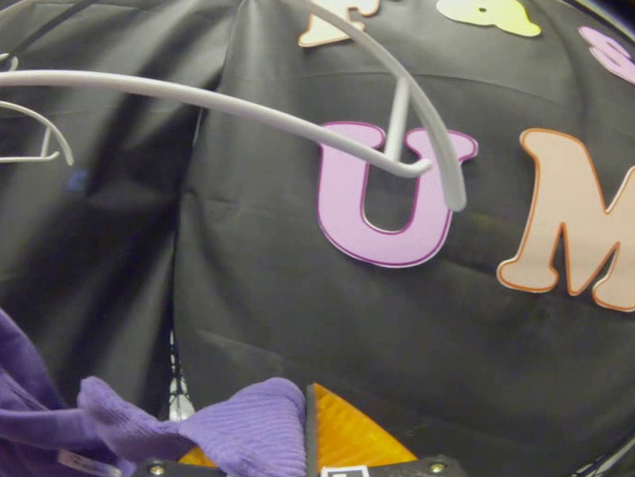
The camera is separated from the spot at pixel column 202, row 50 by 58 cm.
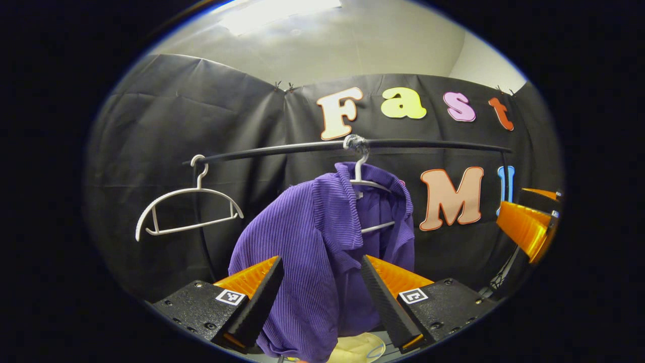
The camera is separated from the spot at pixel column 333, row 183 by 19 cm.
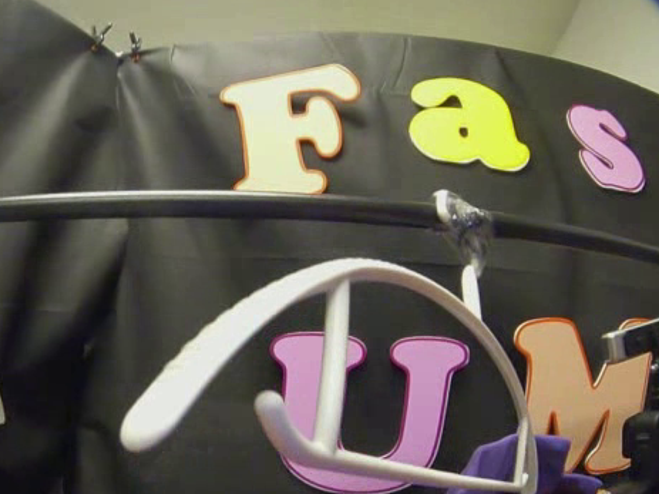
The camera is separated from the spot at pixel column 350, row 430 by 66 cm.
